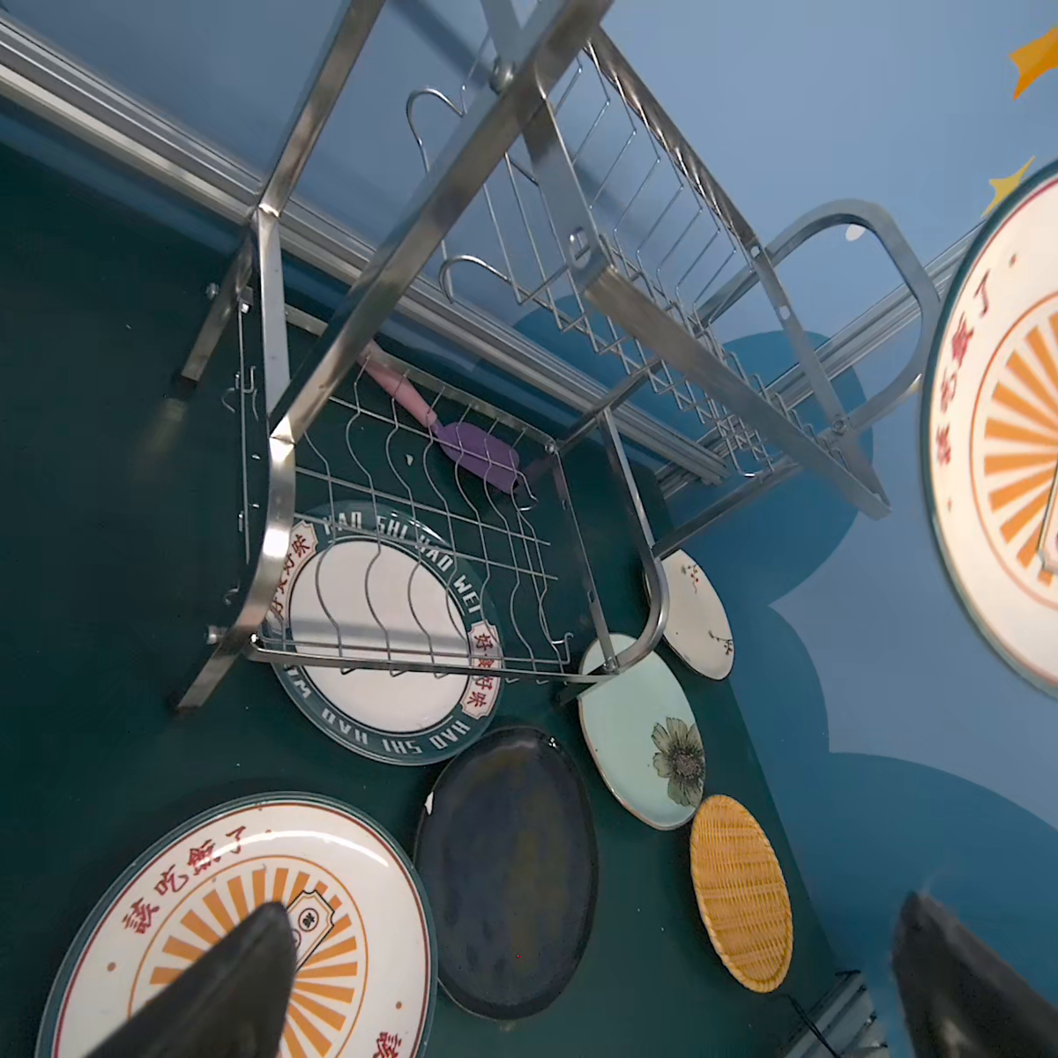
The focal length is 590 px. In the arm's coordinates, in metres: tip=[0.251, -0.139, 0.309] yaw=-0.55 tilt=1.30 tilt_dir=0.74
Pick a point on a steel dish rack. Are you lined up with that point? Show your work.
Steel dish rack: pixel (271, 477)
Spot straight below the gripper: below the image
Offset right in the image ~ -0.053 m
Offset up in the image ~ 0.188 m
Image right, in the arm's axes = (cos(yaw), sin(yaw)) = (cos(-0.55), sin(-0.55)) = (0.853, -0.523)
Image up, in the arm's axes = (-sin(yaw), cos(yaw)) = (0.523, 0.853)
Move = offset right * image right + offset up * image up = -0.053 * (0.853, -0.523) + 0.188 * (0.523, 0.853) = (0.053, 0.188) m
Goal = tip + move = (0.251, -0.139) + (0.053, 0.188) = (0.304, 0.049) m
Length of the move = sqrt(0.053**2 + 0.188**2) = 0.195 m
Lined up (within 0.02 m)? 0.195 >= 0.02, so no
